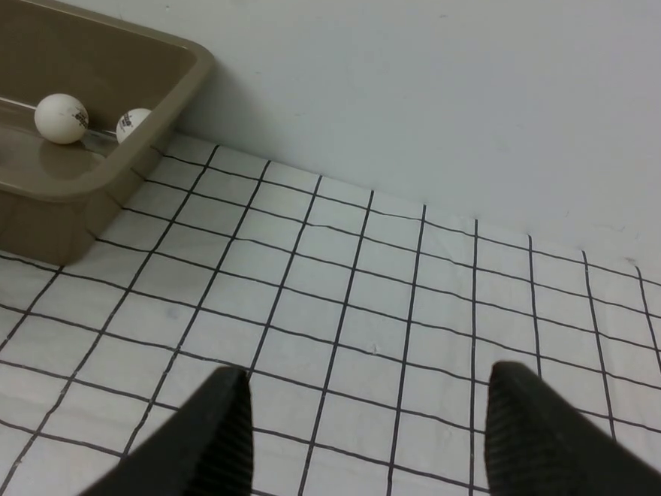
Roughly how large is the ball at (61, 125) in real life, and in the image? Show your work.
Actual size ≈ 3.9 cm
Edge pixels: (61, 94), (61, 143)
Size in the image = 143 - 94 = 49 px
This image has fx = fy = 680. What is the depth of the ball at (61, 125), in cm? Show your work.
Distance = focal length · actual size / size in the image = 680 · 3.9 / 49 = 54.1 cm
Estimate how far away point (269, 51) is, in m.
0.543
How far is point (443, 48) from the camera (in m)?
0.514
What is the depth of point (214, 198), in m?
0.547
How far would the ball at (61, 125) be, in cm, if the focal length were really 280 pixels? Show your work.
Distance = focal length · actual size / size in the image = 280 · 3.9 / 49 = 22.3 cm
